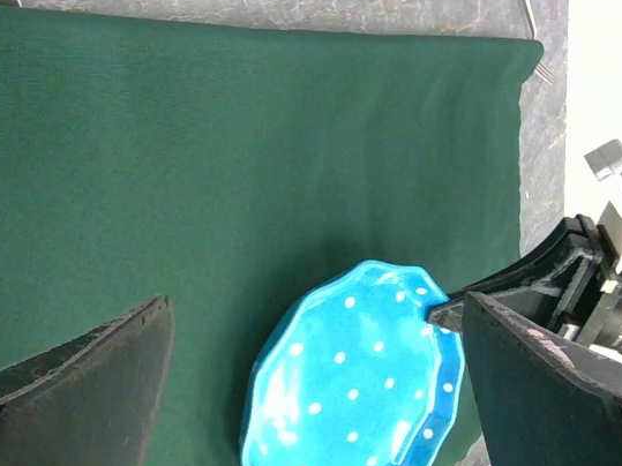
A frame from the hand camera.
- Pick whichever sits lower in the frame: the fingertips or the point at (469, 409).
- the point at (469, 409)
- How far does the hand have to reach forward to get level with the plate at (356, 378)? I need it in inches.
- 2.7 in
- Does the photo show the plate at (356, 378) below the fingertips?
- yes
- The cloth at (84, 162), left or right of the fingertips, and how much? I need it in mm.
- 102 mm to the left
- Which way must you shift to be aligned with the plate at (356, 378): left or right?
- right
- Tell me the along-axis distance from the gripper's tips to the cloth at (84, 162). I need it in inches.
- 3.4 in
